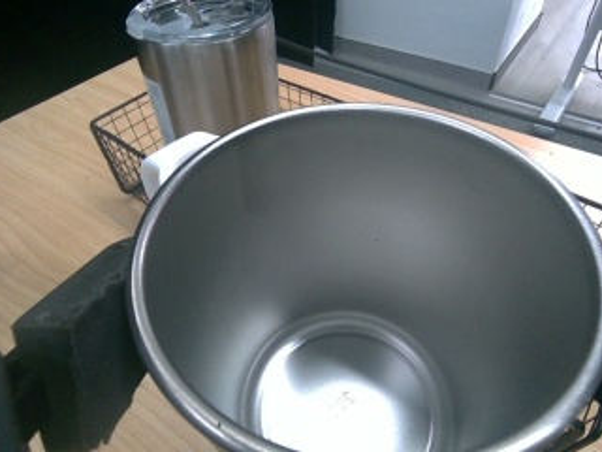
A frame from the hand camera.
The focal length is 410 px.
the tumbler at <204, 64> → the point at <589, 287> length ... 22.2 cm.
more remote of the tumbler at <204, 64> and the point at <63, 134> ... The point at <63, 134>.
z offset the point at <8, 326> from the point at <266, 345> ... 18.4 cm.
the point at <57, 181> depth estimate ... 40.9 cm.
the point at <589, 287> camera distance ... 6.7 cm.
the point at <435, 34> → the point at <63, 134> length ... 164.7 cm.
